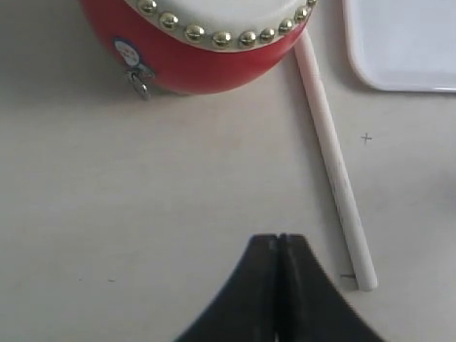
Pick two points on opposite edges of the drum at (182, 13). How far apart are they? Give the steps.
Actual size ≈ 12.3 cm
Edges: (85, 13), (310, 13)
Apparent size = 310 - 85 = 225 px
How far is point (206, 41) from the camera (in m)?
0.236
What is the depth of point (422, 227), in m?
0.383
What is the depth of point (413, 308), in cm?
36.8
